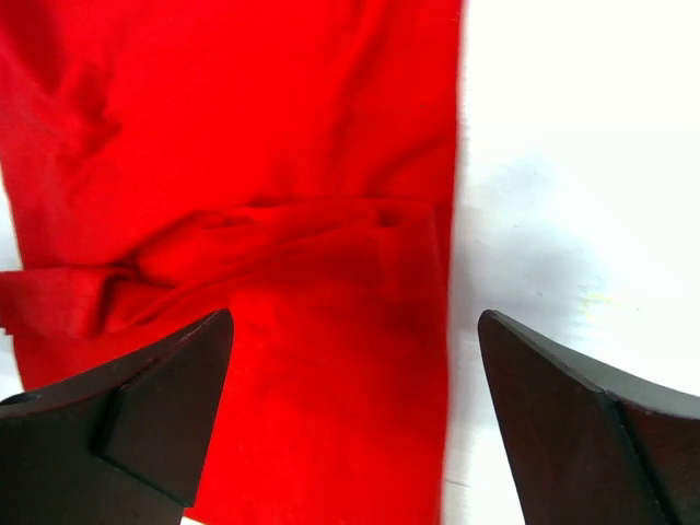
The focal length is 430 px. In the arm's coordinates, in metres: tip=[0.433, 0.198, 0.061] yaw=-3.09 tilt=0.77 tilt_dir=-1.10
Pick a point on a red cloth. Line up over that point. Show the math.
Red cloth: at (246, 158)
Spot straight below the gripper: (387, 295)
Gap right in the image ≈ -0.069 m
Gap up in the image ≈ 0.059 m
Image right, in the arm's axes = (cos(yaw), sin(yaw)) = (cos(-3.09), sin(-3.09)) = (-0.999, -0.052)
Image up, in the arm's axes = (-sin(yaw), cos(yaw)) = (0.052, -0.999)
Move = gap right × image right + gap up × image up = -0.069 × (-0.999, -0.052) + 0.059 × (0.052, -0.999) = (0.072, -0.055) m
Target = tip + move = (0.433, 0.198) + (0.072, -0.055) = (0.505, 0.143) m
Length of the move = √(0.072² + (-0.055)²) = 0.091 m
Lined up to begin with (within 0.02 m)? 0.091 ≥ 0.02, so no
